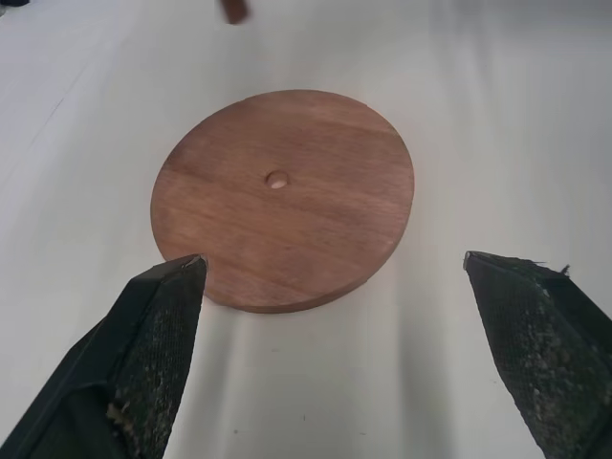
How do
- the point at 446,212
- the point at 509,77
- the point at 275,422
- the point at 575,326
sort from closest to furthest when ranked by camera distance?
the point at 575,326, the point at 275,422, the point at 446,212, the point at 509,77

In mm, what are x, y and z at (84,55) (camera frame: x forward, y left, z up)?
(327, 194, 155)

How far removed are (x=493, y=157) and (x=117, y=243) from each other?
0.217 meters

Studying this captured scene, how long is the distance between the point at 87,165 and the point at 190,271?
212 millimetres

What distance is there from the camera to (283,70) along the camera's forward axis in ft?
0.880

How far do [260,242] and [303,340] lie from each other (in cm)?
5.2

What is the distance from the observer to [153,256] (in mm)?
208

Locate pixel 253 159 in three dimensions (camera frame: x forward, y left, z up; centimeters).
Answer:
(21.8, 3.0, 4.1)

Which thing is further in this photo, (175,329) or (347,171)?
(347,171)

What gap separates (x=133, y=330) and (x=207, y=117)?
0.720ft

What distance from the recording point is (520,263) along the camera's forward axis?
0.084 meters

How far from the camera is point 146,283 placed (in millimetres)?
75

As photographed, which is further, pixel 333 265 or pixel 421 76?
pixel 421 76

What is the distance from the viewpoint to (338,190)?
197 millimetres

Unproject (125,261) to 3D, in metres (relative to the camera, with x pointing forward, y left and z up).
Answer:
(0.210, 0.101, -0.017)

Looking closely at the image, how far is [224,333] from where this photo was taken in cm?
17.9

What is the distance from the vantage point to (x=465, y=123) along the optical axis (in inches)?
8.58

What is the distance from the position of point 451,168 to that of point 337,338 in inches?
4.36

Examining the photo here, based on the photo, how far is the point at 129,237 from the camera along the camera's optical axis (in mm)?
218

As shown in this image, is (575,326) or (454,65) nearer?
(575,326)

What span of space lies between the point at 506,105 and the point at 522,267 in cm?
17.6

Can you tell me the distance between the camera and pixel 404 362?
0.160m

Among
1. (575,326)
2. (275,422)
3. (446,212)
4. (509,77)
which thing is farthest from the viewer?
(509,77)
